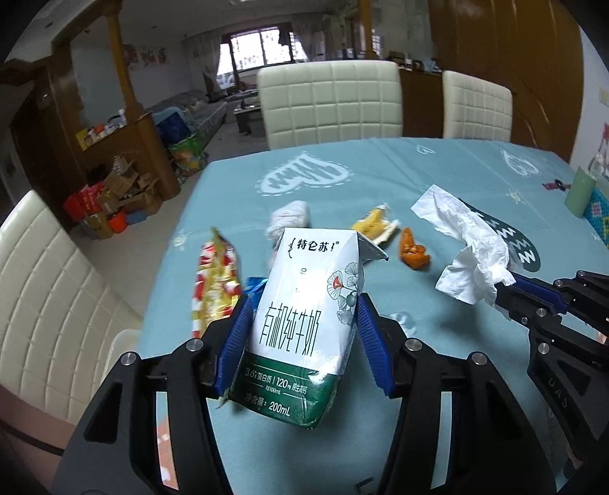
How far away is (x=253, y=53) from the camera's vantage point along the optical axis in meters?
4.165

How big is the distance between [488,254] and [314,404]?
145mm

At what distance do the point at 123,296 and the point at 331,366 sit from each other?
1.703m

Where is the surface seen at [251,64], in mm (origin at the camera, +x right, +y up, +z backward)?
(-1275, 4365, -4354)

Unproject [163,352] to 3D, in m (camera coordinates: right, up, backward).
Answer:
(-0.149, -0.114, -0.198)

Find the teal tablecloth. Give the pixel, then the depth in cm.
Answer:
(381, 183), 36.8 cm

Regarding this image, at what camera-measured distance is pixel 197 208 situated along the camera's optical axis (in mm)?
378

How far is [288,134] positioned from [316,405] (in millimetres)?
632

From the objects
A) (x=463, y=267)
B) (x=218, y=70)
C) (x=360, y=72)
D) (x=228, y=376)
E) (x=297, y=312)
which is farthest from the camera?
(x=218, y=70)

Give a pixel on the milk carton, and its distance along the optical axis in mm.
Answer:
[305, 324], 104 mm

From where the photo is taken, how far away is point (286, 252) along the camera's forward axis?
126mm

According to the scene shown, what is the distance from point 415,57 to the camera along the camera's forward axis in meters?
1.529

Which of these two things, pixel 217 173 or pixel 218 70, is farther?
pixel 218 70

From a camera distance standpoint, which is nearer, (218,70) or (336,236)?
(336,236)

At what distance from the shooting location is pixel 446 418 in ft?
0.413

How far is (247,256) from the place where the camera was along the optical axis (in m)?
0.283

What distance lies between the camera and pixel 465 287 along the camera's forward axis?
14.0 centimetres

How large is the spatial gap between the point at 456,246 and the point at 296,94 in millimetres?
530

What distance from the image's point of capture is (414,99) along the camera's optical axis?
5.191 ft
